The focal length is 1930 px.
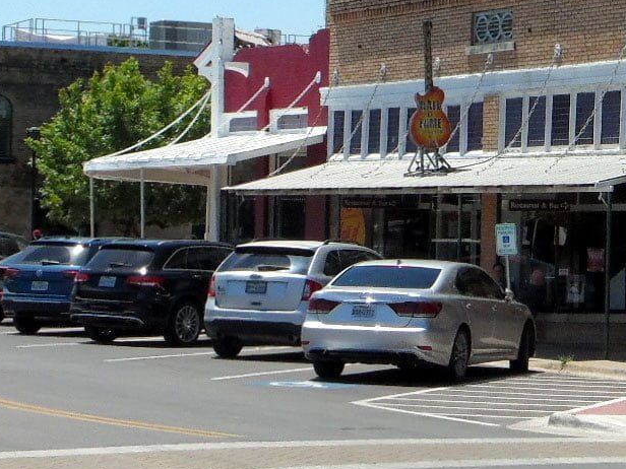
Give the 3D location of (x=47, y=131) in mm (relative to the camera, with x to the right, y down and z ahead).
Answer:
(-7271, -2865, 54499)

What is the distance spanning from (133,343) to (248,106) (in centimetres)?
1300

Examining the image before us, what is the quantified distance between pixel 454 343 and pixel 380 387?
105 centimetres

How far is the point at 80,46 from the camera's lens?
65691 millimetres

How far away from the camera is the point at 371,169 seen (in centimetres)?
3509

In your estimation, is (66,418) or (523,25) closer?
(66,418)

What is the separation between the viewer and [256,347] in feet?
99.6

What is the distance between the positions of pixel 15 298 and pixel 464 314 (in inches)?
399

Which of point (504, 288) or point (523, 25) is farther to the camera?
point (523, 25)

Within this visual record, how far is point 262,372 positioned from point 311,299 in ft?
6.66

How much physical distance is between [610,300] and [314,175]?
8.04m

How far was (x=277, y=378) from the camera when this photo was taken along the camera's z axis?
79.8 ft

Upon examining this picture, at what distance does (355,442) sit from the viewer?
56.2ft

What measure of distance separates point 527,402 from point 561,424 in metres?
2.06

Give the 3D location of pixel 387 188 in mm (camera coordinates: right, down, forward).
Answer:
(1220, -756, 31730)

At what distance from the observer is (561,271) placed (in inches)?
1205

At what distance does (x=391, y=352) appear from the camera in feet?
75.1

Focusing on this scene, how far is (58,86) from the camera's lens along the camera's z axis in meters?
64.6

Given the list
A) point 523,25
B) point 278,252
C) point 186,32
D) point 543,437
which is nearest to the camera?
point 543,437

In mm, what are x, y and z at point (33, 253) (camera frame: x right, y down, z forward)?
(-4484, 290, 32046)

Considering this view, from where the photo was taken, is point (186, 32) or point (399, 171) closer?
point (399, 171)

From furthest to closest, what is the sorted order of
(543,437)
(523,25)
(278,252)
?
1. (523,25)
2. (278,252)
3. (543,437)

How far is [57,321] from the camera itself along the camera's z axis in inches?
1236
